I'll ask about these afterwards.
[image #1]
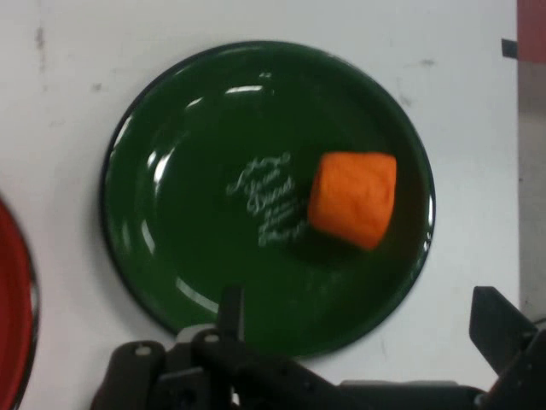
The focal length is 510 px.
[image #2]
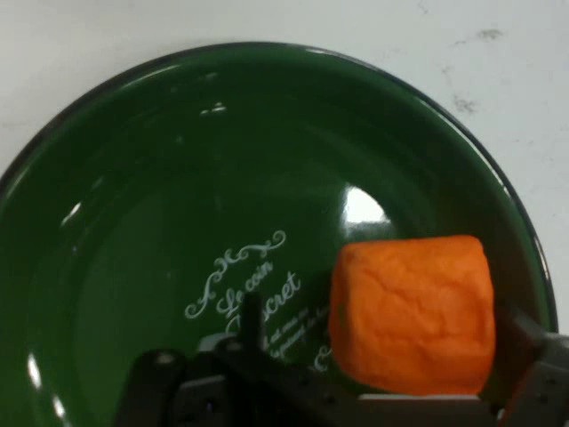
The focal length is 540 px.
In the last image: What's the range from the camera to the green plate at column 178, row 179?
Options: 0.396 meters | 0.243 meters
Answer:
0.243 meters
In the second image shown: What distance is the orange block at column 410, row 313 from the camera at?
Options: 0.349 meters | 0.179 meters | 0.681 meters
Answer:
0.179 meters
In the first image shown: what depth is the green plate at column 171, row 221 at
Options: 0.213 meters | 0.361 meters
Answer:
0.361 meters
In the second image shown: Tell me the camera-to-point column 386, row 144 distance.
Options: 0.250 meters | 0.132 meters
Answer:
0.250 meters
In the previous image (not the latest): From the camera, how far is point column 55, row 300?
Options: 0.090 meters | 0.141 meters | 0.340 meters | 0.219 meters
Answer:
0.340 meters
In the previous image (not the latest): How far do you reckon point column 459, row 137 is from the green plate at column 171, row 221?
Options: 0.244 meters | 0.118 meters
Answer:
0.244 meters
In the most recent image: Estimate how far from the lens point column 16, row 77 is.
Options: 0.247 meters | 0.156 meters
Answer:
0.247 meters
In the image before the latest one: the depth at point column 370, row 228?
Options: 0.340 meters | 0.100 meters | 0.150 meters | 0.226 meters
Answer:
0.340 meters
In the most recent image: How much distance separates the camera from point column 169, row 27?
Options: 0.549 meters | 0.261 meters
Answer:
0.261 meters
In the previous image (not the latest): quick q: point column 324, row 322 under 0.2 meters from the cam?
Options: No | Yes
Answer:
No
